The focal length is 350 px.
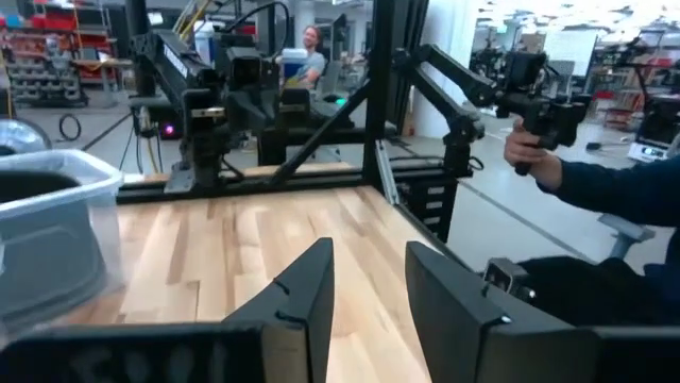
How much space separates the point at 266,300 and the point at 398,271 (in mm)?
476

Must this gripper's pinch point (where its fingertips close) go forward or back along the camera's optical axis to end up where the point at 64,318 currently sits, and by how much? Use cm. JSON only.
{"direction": "forward", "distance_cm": 27.9}

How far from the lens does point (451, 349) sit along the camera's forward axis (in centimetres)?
7.4

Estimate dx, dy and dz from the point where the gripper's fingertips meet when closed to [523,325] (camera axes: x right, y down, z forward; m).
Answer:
(0.021, 0.003, -0.051)

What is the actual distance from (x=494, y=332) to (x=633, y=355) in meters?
0.022

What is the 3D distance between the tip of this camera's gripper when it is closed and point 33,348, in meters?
0.085

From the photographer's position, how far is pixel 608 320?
1.736ft

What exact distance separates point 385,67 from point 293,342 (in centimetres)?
74.7

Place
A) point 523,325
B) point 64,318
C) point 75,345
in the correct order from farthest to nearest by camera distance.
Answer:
1. point 64,318
2. point 523,325
3. point 75,345

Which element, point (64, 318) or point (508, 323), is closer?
point (508, 323)

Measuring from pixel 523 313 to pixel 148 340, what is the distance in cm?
6.1

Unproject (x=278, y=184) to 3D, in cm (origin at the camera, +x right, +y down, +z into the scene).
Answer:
(-14.5, -2.3, 78.0)

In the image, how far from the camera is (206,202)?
0.720 metres

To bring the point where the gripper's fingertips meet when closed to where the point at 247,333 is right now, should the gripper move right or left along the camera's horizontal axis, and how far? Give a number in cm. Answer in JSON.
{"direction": "left", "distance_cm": 2.0}

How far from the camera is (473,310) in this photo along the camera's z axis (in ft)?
0.213

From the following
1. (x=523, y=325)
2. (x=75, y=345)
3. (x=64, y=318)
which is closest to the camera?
(x=75, y=345)

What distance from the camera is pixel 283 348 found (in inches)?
1.79

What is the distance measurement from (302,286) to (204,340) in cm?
3.8

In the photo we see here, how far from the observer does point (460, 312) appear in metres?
0.068

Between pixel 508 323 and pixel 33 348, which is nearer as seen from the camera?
pixel 33 348

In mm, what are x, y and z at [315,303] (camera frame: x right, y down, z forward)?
(-6, 22, 68)

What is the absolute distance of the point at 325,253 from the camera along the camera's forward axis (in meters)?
0.092

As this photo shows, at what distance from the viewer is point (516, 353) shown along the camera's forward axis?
2.02 inches

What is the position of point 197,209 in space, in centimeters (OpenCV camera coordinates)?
(-29.4, 2.8, 69.0)

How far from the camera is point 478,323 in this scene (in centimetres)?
6.2

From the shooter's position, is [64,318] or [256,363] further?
[64,318]

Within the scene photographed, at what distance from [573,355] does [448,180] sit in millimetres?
884
